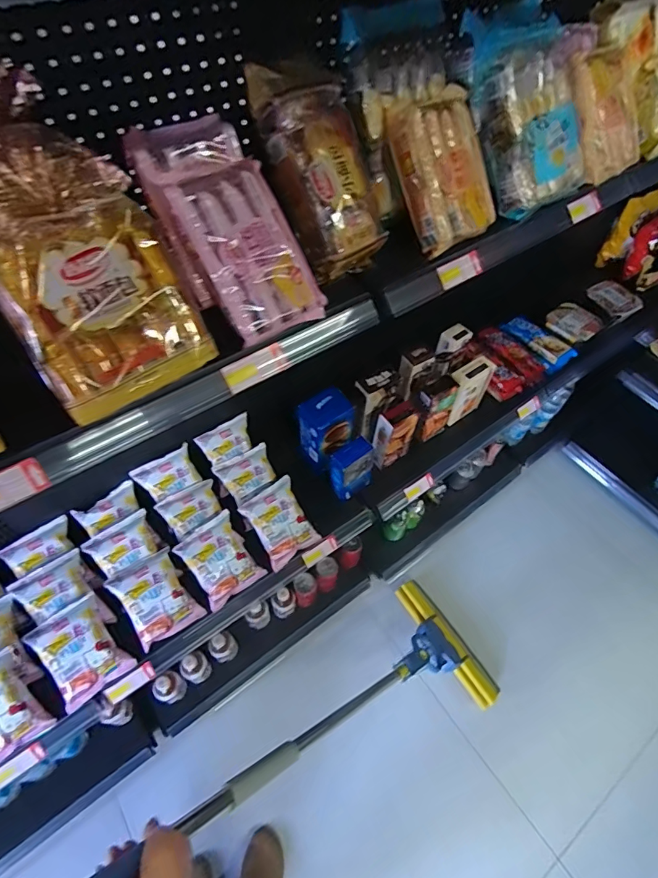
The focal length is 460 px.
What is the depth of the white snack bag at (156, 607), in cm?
94.1
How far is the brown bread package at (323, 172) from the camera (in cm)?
64.2
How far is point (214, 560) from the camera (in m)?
0.947
